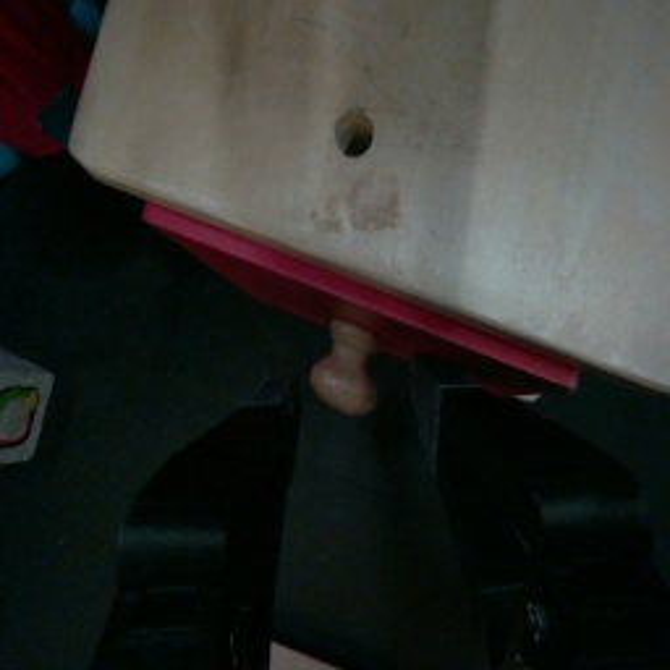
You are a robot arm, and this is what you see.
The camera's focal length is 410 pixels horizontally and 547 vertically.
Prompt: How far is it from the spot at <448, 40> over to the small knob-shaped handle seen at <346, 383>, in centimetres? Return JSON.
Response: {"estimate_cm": 8.1}

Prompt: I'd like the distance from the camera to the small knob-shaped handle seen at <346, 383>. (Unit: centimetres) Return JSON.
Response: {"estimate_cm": 14.0}

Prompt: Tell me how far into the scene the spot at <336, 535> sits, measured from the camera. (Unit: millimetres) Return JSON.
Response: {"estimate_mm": 195}

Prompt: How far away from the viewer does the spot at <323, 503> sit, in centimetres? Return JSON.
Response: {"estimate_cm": 19.8}

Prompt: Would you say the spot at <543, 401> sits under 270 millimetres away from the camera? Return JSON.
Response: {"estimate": true}

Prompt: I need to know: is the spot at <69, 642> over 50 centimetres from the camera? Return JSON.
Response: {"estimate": false}

